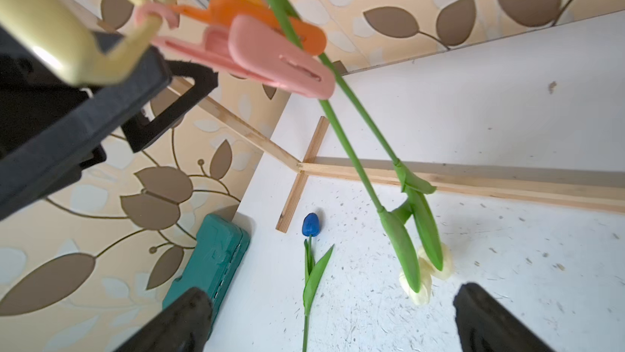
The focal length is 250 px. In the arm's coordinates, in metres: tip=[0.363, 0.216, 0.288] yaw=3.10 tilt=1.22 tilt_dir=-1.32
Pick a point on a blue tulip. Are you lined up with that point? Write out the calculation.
Blue tulip: at (310, 226)
Where the gripper would land if lowered vertically: (489, 344)
Error right in the picture ≈ -0.239 m
Error up in the picture ≈ 0.175 m
Picture right, in the arm's axes = (cos(yaw), sin(yaw)) = (cos(3.10), sin(3.10)) = (-0.999, 0.042)
Picture up, in the arm's axes = (-sin(yaw), cos(yaw)) = (-0.042, -0.999)
Move = error right × picture right + error up × picture up = -0.239 × (-0.999, 0.042) + 0.175 × (-0.042, -0.999) = (0.231, -0.185) m
Goal = tip + move = (0.363, 0.216) + (0.231, -0.185) = (0.594, 0.031) m
Distance to move = √(0.231² + (-0.185)²) = 0.296 m
Lined up (within 0.02 m)? 0.296 ≥ 0.02, so no
